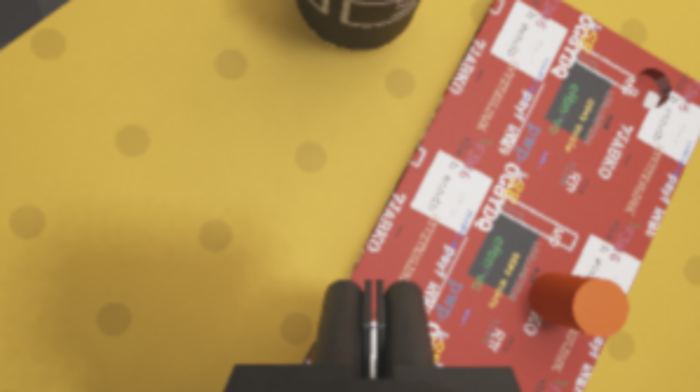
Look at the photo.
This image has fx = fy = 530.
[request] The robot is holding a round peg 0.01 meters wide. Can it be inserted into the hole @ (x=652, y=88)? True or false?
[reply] True
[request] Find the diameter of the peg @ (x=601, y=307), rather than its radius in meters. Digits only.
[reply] 0.02
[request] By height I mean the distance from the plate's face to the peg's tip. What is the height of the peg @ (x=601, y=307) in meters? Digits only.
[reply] 0.04
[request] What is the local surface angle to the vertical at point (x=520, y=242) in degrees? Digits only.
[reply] 90
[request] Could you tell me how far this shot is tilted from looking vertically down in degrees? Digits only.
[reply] 7
